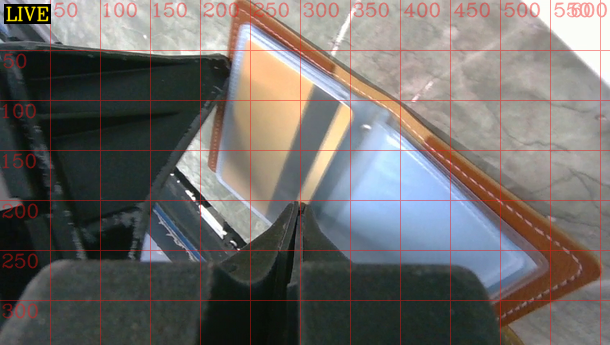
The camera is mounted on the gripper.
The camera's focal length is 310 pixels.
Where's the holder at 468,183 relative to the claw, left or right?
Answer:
right
